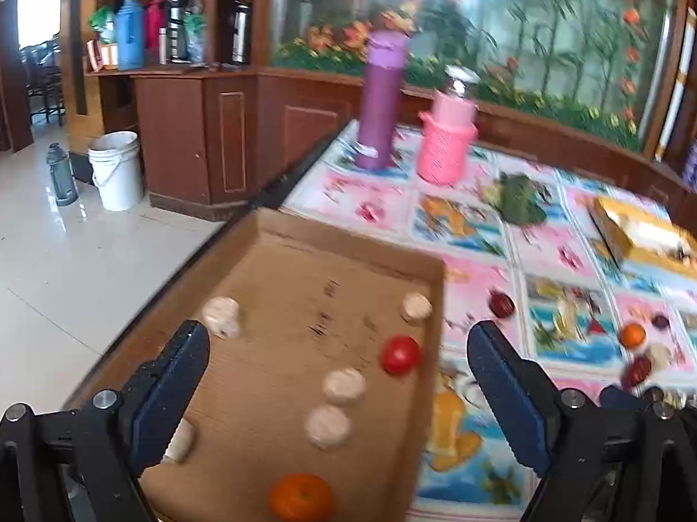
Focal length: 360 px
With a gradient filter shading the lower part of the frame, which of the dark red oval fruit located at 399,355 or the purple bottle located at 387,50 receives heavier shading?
The dark red oval fruit.
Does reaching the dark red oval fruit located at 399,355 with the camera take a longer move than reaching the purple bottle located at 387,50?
No.
